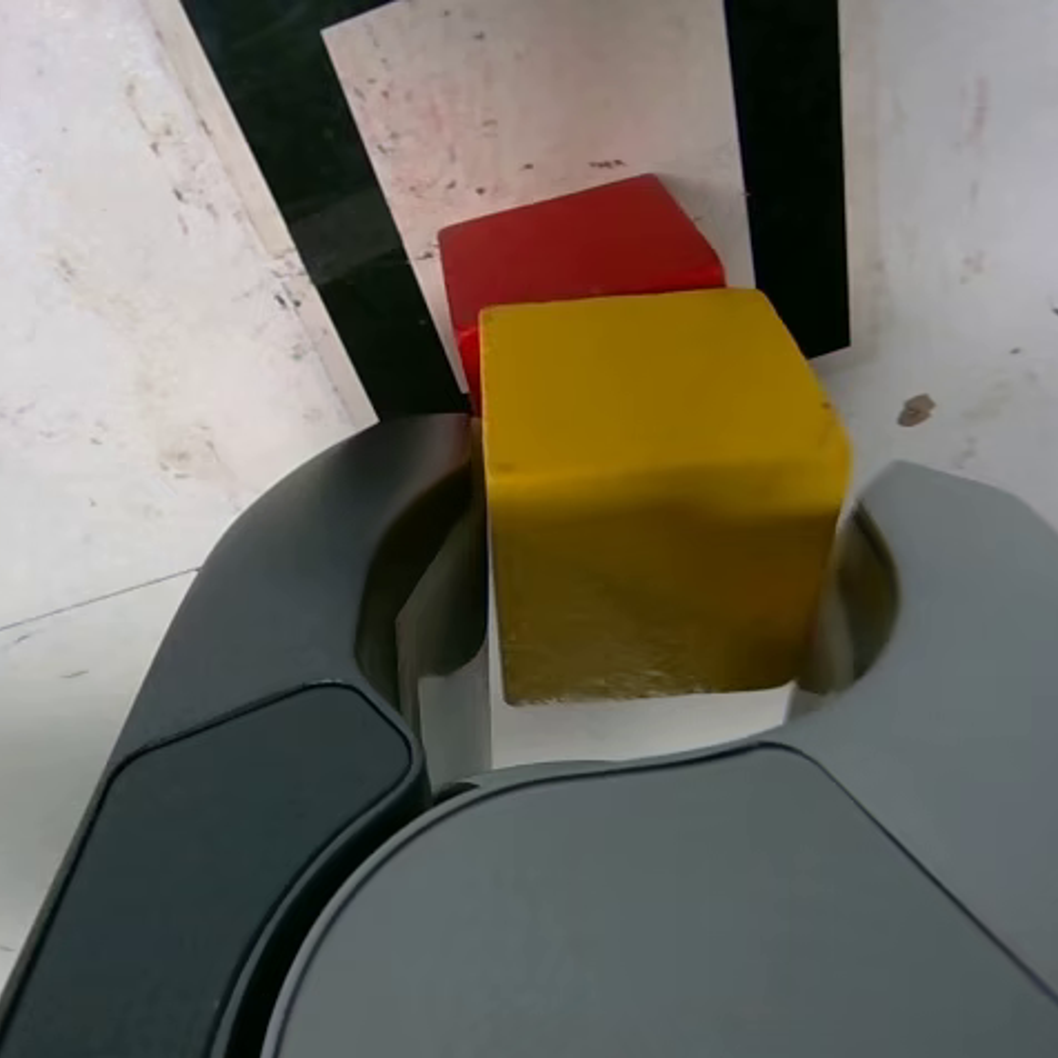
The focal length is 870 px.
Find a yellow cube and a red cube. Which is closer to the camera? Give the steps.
Yellow cube: pixel (641, 423), depth ~ 9.4 cm
Red cube: pixel (572, 247), depth ~ 13.9 cm
Comparison: 9.4 < 13.9
Closer: yellow cube
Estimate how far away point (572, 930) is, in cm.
5.4
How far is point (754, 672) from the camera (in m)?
0.106
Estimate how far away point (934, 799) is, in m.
0.059
